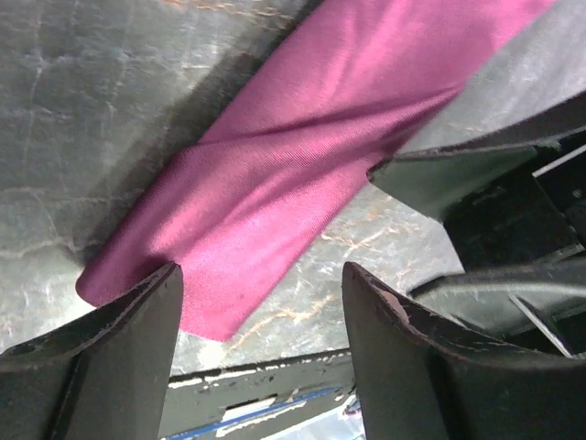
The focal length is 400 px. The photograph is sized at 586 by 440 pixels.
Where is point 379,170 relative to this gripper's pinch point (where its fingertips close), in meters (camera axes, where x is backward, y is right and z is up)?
(-0.024, 0.049, 0.041)

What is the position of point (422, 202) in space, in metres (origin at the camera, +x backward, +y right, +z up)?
(-0.199, 0.063, 0.009)

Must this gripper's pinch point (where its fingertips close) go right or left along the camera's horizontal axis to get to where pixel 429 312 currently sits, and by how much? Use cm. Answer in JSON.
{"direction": "right", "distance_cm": 4.5}

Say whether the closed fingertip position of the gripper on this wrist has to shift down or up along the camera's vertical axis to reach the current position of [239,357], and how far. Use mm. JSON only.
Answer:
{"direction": "down", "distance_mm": 74}

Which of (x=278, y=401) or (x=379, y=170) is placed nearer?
(x=379, y=170)

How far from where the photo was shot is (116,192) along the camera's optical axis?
12.9cm

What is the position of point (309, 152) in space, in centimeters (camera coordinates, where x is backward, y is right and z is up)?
(-15.9, 0.6, 2.7)

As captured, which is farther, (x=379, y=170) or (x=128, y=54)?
(x=379, y=170)

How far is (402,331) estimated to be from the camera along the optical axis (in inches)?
3.35

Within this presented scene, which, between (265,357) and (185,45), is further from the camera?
(265,357)

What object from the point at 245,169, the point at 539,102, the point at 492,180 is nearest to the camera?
the point at 245,169

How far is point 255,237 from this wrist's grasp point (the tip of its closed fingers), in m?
0.025

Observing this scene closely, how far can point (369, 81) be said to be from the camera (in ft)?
0.542

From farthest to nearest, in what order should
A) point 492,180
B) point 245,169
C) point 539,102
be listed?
point 539,102, point 492,180, point 245,169

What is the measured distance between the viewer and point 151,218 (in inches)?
5.29

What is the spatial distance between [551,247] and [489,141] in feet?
0.185

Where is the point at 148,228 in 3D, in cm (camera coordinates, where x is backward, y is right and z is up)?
(-13.5, -5.1, -0.3)

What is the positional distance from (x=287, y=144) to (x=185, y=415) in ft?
0.679

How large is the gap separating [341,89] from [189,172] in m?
0.069

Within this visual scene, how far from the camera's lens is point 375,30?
0.151 m

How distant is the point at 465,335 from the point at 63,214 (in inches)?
4.62

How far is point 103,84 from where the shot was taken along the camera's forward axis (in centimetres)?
10.6

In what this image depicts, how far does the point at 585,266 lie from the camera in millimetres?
145

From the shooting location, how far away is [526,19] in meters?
0.220

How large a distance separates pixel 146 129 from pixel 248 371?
21.7 cm

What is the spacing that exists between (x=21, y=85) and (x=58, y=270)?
0.065 metres

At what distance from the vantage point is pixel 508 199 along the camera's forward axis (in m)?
0.203
